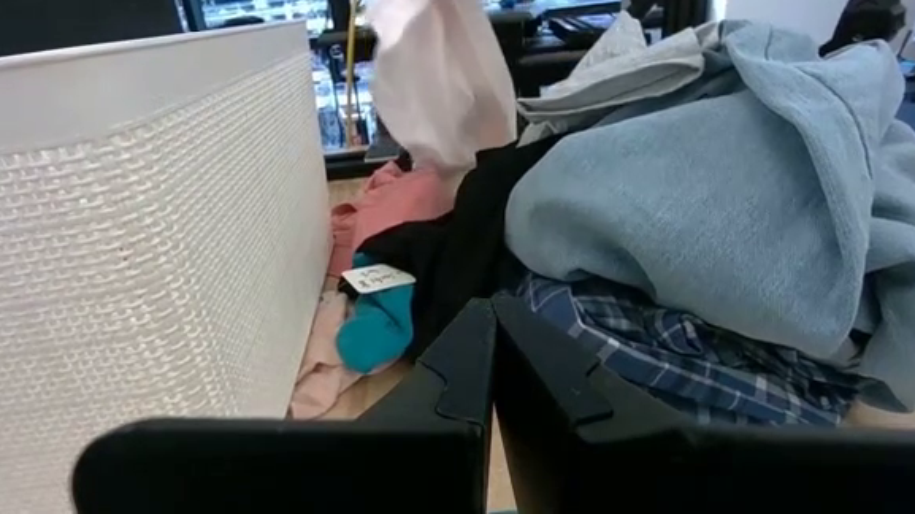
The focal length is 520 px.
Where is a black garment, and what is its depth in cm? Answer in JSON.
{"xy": [451, 251], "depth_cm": 40.7}
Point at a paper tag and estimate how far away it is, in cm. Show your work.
Location: (373, 278)
Edges: (349, 283), (405, 272)
Size in pixels = √((405 − 349)² + (283 − 272)²) = 57 px
Actual size ≈ 4.6 cm
Depth = focal length × actual size ÷ size in pixels = 520 × 4.6 ÷ 57 = 42.0 cm
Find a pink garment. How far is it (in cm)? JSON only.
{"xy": [405, 197], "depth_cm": 49.4}
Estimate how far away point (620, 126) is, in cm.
30.6
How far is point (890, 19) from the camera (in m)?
0.63
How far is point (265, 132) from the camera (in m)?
0.31
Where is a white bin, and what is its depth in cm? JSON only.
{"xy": [127, 214], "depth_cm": 18.4}
